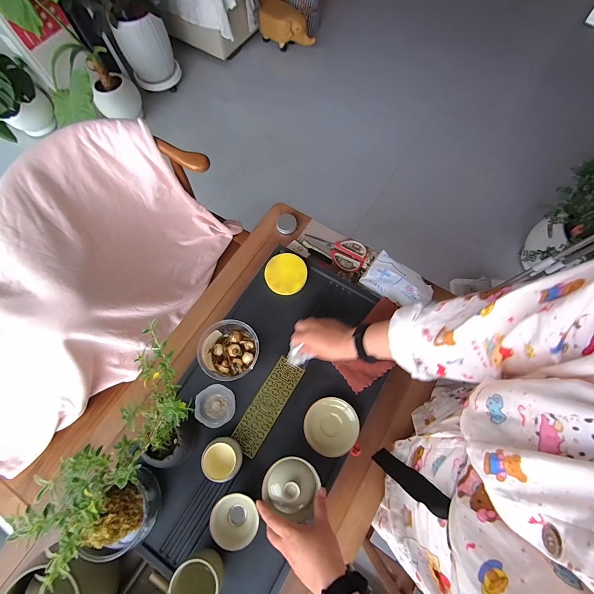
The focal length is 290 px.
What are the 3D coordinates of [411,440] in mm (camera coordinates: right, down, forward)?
(198, 249, 505)

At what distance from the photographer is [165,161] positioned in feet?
2.942

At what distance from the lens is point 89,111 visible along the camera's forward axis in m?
1.334

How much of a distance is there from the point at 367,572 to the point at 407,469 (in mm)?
1001

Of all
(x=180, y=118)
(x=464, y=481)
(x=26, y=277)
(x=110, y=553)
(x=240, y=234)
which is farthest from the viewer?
(x=180, y=118)

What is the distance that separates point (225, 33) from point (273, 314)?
2096 millimetres

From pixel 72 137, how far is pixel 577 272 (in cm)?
107.3

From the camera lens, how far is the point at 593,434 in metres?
0.190

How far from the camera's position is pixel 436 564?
34.1 cm

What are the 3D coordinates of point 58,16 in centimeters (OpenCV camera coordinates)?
(-113.8, -134.0, 143.2)

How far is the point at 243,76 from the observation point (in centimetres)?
218.8

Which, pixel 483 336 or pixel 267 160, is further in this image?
pixel 267 160

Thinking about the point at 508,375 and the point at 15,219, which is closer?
the point at 508,375

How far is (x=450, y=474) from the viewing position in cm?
35.4

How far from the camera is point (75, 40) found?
1484 millimetres

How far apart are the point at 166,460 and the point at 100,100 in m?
2.047

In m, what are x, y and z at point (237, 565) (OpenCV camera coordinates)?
(-0.108, 0.488, 0.532)

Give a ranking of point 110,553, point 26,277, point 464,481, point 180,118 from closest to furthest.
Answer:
point 464,481, point 110,553, point 26,277, point 180,118

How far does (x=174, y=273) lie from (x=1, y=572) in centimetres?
77.9

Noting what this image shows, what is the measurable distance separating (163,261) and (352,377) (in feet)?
2.407

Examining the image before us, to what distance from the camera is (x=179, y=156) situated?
86.0cm

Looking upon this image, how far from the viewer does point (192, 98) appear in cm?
205.7

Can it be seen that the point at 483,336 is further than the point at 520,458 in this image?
Yes
